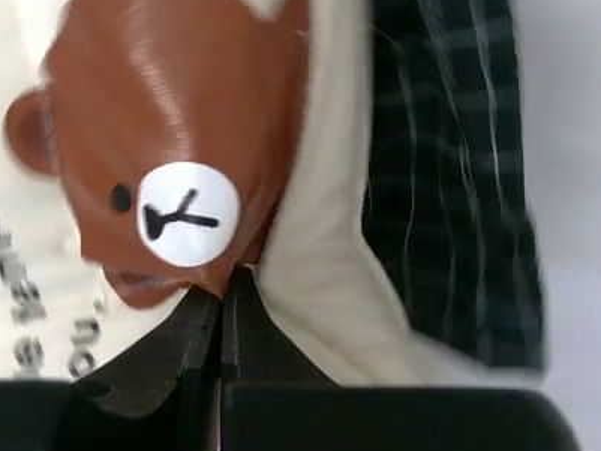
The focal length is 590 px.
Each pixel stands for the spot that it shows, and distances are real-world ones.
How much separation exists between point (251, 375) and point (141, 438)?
0.126 ft

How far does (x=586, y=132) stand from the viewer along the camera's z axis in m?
0.21

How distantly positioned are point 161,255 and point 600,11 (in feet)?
0.54

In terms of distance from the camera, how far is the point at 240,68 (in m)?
0.13

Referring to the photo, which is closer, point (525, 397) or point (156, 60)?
point (525, 397)

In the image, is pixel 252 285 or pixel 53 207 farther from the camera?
pixel 53 207

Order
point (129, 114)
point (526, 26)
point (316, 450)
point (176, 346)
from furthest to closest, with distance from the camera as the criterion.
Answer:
point (526, 26) > point (129, 114) > point (176, 346) > point (316, 450)

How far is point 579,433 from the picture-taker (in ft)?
0.83

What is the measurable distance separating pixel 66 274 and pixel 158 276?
0.12 meters

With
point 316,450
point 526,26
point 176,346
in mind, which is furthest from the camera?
point 526,26

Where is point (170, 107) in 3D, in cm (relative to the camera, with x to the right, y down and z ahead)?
(-2.8, -2.5, 12.4)

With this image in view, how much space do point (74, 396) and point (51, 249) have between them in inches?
8.58

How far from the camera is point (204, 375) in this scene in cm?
8.1

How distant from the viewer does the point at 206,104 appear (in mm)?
126

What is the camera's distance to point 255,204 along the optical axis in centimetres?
13.3

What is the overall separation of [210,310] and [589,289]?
0.17m

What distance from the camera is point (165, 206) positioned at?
4.95 inches

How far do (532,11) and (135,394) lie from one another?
0.608 feet

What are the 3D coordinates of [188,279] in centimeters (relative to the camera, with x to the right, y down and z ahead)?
(-2.4, 1.2, 12.6)

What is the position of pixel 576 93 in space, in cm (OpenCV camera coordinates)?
(9.4, -4.5, 20.7)

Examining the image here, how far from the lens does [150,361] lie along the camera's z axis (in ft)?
0.28

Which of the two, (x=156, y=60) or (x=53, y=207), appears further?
(x=53, y=207)

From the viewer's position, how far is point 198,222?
12.5cm
